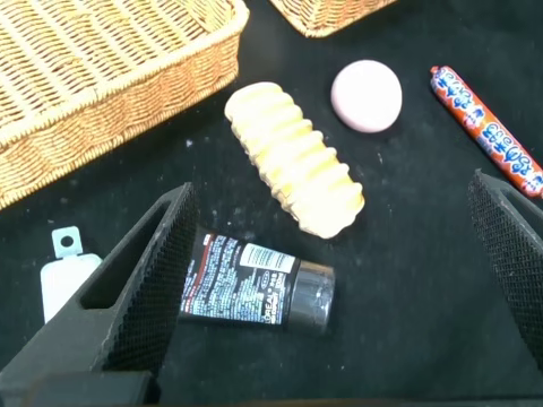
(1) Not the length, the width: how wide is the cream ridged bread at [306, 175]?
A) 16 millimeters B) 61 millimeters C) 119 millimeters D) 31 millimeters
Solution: B)
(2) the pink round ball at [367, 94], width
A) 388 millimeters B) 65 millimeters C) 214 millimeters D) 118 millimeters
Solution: B)
